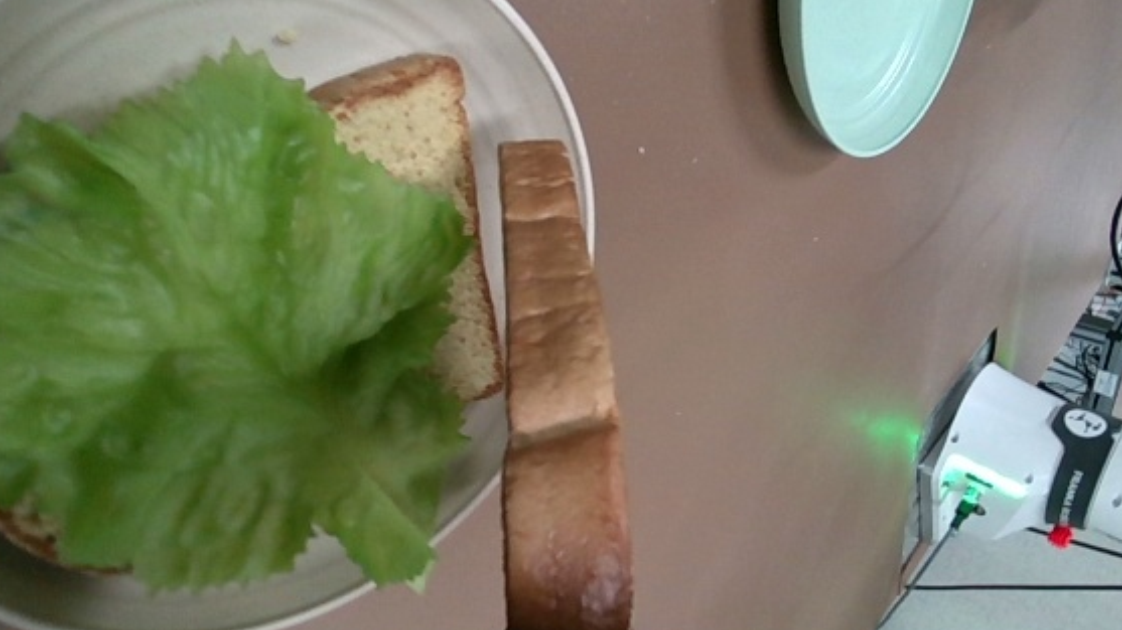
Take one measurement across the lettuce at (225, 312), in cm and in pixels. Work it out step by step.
Physical size ≈ 12.4 cm
Endpoints: (225, 53), (225, 584)
Apparent size = 584 − 53 = 531 px
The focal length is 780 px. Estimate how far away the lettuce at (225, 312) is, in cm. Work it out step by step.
Depth = focal length × physical size ÷ apparent size = 780 × 12.4 ÷ 531 = 18.2 cm
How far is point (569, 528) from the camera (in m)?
0.114
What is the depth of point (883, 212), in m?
0.537
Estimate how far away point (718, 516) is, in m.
0.490
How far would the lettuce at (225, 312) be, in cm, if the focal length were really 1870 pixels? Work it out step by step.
Depth = focal length × physical size ÷ apparent size = 1870 × 12.4 ÷ 531 = 43.7 cm
